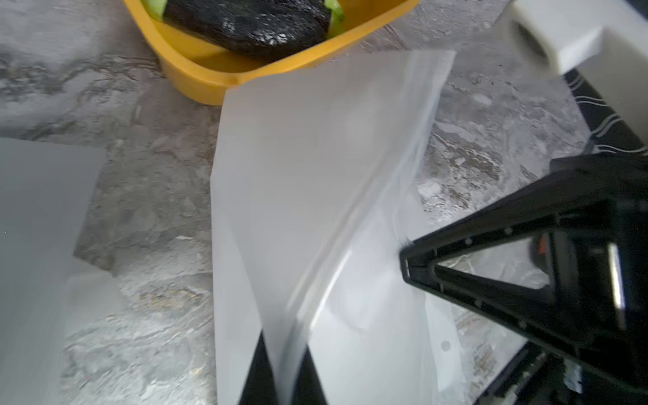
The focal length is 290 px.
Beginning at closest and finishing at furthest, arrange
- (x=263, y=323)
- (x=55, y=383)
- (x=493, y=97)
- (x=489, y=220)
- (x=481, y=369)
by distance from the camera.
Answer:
1. (x=263, y=323)
2. (x=489, y=220)
3. (x=55, y=383)
4. (x=481, y=369)
5. (x=493, y=97)

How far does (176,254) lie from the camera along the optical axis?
19.4cm

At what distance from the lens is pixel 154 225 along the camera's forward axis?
18.8 centimetres

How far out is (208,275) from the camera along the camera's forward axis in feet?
0.667

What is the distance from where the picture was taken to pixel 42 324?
0.154 meters

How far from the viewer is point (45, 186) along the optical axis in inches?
6.23

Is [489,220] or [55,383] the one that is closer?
[489,220]

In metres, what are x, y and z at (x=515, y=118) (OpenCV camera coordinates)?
(0.252, -0.108, 0.413)

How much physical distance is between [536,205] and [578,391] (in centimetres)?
34.8

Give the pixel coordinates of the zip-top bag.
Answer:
(302, 175)

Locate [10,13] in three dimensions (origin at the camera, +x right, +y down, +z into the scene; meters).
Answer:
(-0.211, -0.118, 0.153)

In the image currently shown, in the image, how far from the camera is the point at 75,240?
0.165 metres

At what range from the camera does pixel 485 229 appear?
0.433 ft

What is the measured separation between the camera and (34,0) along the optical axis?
16.0 centimetres

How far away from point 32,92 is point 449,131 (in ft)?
1.259

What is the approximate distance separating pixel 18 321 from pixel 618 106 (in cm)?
31.2

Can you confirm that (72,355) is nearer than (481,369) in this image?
Yes

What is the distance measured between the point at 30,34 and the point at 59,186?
102mm
